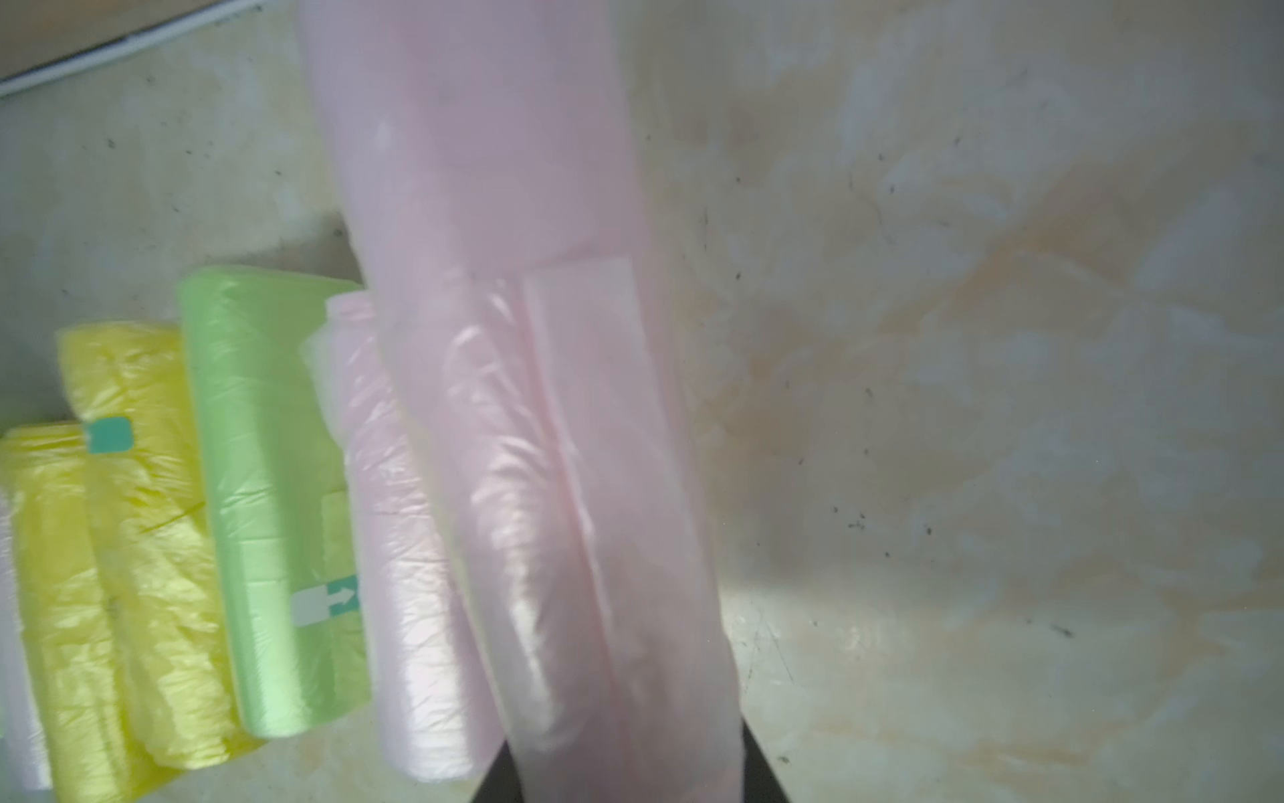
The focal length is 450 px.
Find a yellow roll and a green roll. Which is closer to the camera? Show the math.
Yellow roll: at (104, 767), depth ≈ 15.9 cm
Green roll: at (251, 313), depth ≈ 12.1 cm
Compare the depths: 12.1 < 15.9
Answer: green roll
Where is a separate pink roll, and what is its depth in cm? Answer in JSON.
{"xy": [435, 704], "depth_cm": 12.6}
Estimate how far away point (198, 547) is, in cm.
14.0
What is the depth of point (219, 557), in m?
0.13
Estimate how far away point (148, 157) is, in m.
0.18
